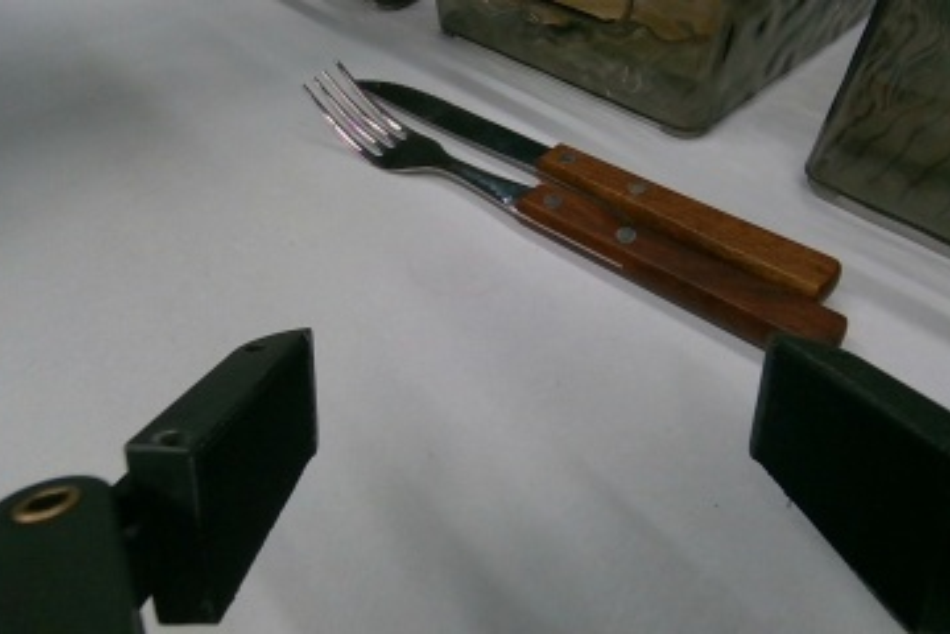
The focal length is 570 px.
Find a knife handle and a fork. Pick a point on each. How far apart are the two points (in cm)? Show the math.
Knife handle: pixel (800, 270), depth ≈ 15.0 cm
Fork: pixel (724, 294), depth ≈ 15.0 cm
Difference in the image plane ≈ 2.1 cm
Depth difference = 15.0 − 15.0 = 0.0 cm
Total distance = √(difference in the image plane² + depth difference²) = √(2.1² + 0.0²) = 2.1 cm
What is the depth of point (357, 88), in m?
0.249
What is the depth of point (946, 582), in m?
0.064
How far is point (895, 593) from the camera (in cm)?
6.9
